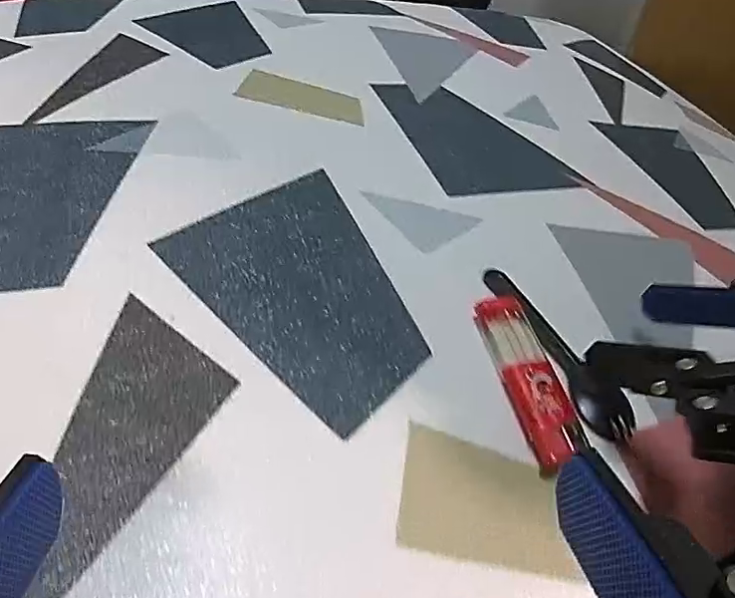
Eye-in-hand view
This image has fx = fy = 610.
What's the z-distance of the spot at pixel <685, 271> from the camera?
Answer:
Approximately 33.7cm.
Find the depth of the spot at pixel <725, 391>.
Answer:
Approximately 17.6cm.
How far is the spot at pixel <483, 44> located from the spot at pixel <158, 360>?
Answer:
Approximately 47.1cm.
